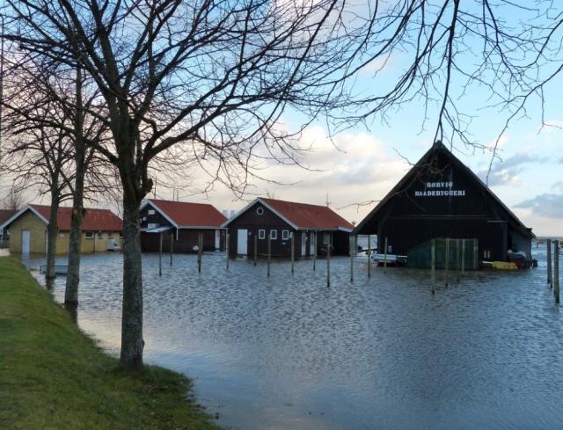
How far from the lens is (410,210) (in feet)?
120

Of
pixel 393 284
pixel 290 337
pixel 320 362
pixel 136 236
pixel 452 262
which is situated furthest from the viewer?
pixel 452 262

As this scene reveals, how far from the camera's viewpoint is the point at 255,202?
46.5 m

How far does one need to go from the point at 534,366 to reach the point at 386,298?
9.68 m

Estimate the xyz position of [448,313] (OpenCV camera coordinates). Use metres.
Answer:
(4.92, 2.91, 16.84)

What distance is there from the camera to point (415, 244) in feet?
120

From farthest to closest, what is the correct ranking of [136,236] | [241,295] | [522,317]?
[241,295] > [522,317] > [136,236]

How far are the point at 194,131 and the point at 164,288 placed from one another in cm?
1578

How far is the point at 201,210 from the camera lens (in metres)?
58.2

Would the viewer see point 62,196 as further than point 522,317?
Yes

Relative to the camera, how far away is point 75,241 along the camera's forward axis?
17547mm

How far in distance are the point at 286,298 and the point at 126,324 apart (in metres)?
11.9

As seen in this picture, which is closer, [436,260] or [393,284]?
[393,284]

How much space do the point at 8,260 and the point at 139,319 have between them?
20635mm

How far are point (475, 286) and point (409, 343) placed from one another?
13.2 meters

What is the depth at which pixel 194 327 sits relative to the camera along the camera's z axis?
45.9 ft

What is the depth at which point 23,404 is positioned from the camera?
552 cm

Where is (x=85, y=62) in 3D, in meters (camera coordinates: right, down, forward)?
(-2.04, -1.59, 5.95)

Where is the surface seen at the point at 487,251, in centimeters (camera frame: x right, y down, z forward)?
(1246, 223, 3444)

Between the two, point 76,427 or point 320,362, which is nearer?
point 76,427

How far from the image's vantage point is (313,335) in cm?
1330

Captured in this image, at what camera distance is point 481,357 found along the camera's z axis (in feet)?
36.6

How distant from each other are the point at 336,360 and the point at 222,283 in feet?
48.2
